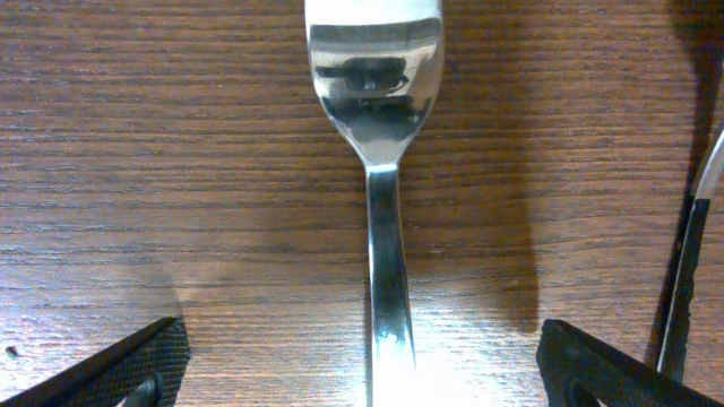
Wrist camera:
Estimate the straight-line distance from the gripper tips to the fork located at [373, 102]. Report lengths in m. About 0.059 metres
